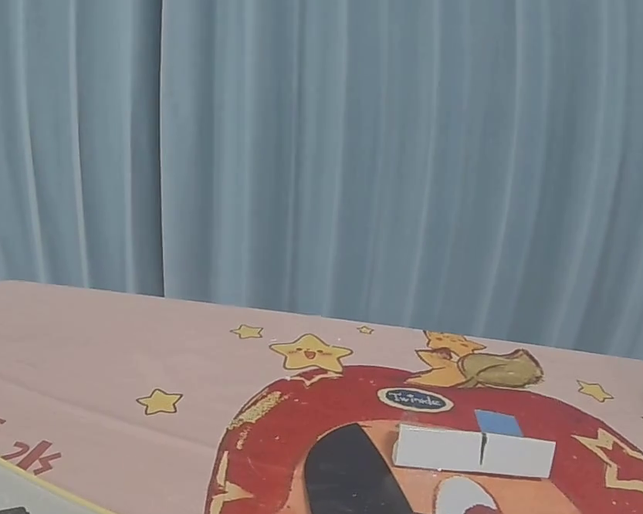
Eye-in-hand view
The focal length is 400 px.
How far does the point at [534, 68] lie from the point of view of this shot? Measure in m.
0.846 m.

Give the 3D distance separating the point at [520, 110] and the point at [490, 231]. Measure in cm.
27.8 cm.

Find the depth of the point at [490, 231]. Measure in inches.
37.2 in.

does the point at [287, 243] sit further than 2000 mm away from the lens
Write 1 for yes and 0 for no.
0

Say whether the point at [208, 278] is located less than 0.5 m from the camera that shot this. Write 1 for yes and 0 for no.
0

